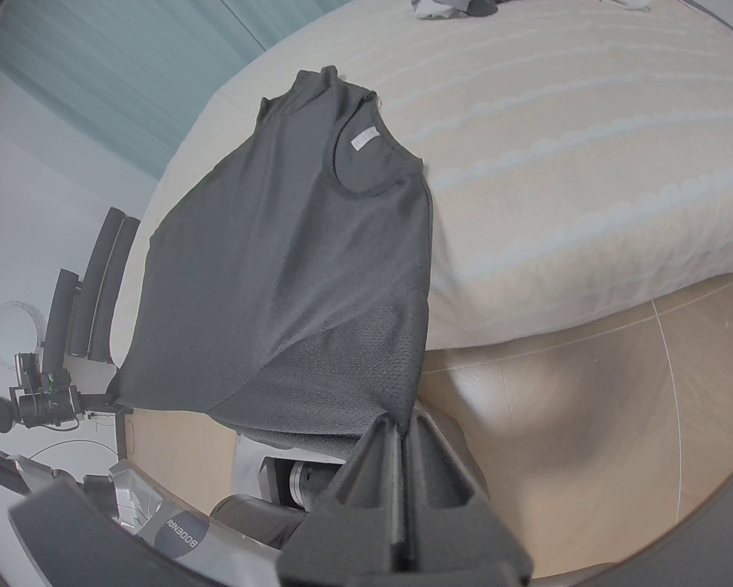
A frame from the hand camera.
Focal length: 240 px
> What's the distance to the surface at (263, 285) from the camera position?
0.230 m
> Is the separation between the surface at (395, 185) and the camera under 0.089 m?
nope
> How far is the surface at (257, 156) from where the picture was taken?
0.322 m
